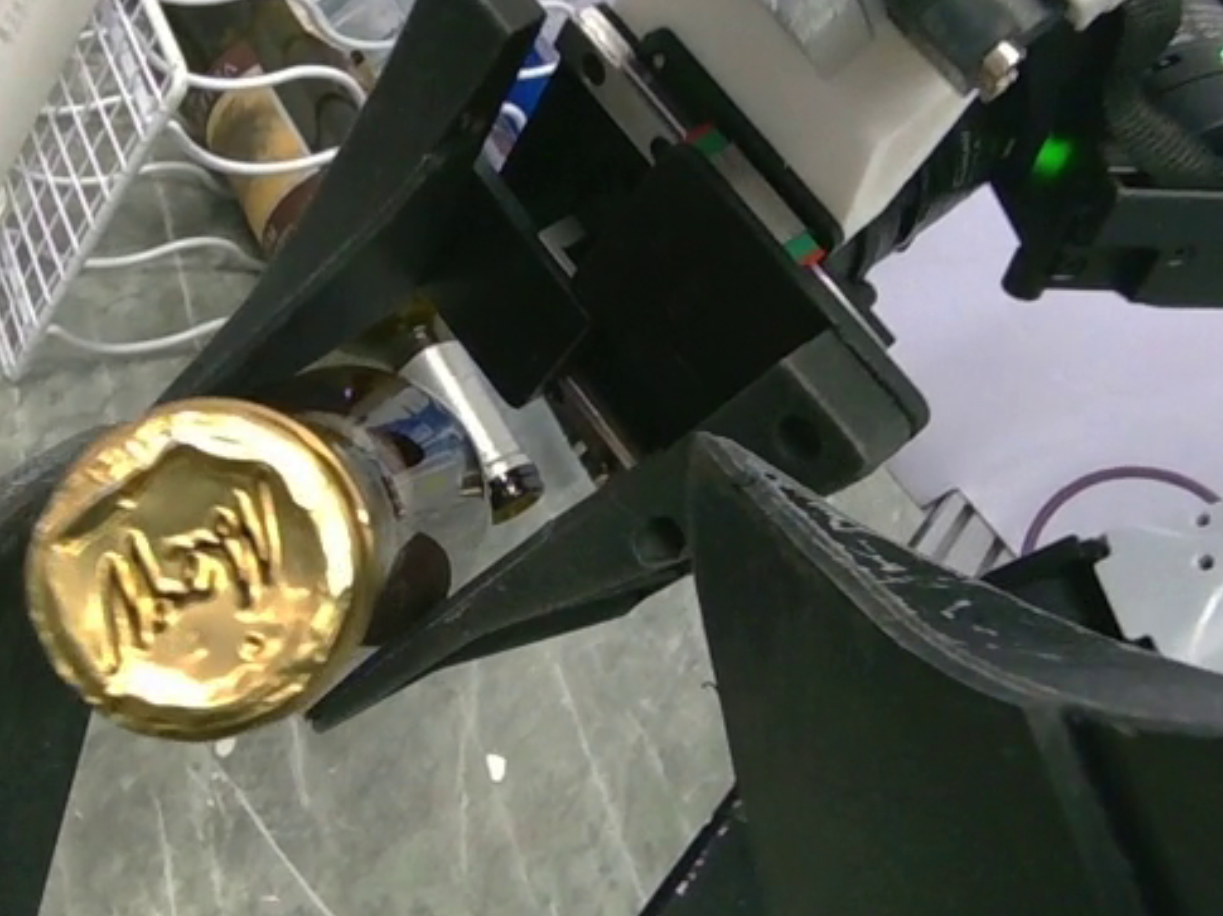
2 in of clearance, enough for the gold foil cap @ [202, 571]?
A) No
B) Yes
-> B) Yes
